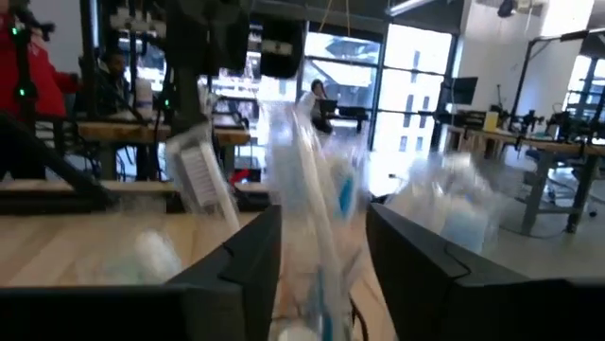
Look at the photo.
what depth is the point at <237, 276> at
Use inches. Estimated at 2.4 in.
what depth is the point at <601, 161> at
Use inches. Estimated at 106.4 in.
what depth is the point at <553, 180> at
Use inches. Estimated at 118.0 in.
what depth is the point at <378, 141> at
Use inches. Estimated at 188.8 in.
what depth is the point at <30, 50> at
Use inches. Estimated at 54.8 in.
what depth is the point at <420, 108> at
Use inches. Estimated at 188.9 in.
